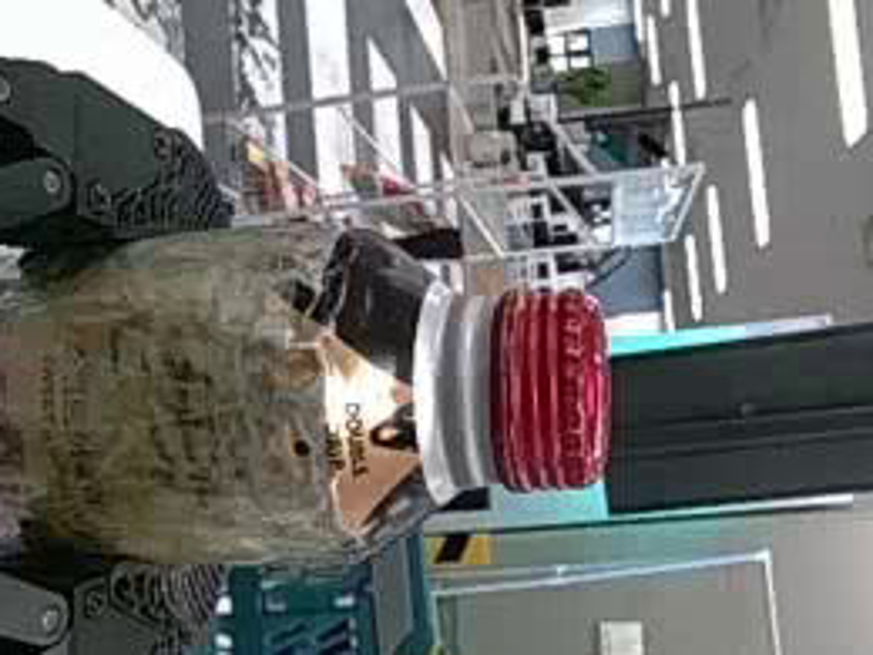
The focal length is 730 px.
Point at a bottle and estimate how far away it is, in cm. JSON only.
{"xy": [230, 394], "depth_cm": 12.0}
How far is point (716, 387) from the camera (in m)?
1.48
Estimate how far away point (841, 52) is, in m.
4.25
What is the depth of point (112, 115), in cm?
13.8
